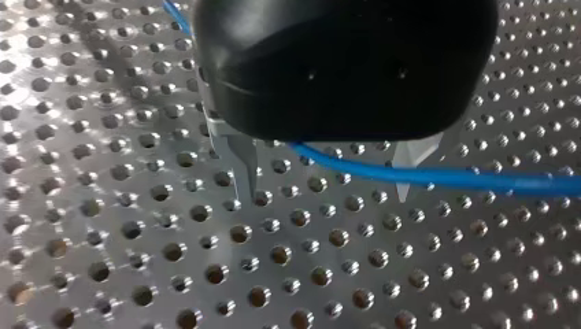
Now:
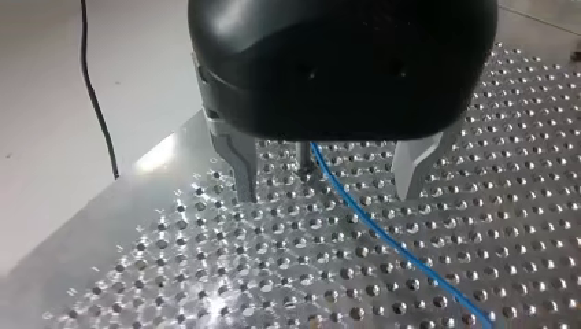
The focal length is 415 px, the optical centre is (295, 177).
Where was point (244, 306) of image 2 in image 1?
out of view
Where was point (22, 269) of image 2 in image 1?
out of view
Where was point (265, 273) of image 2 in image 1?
out of view
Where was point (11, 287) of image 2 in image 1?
out of view
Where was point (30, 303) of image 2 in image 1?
out of view
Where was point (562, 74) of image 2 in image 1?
out of view
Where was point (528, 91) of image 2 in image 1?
out of view
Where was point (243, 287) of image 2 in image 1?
out of view
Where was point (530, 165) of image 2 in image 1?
out of view
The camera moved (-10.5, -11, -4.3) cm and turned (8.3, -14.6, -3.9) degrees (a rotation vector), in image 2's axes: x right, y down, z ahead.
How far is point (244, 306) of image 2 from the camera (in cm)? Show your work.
Match in image 1: out of view, so can't triangulate
Depth by eye ~ 27.9 cm
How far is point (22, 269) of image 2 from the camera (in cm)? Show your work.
Match in image 1: out of view, so can't triangulate
Depth by eye ~ 29.4 cm
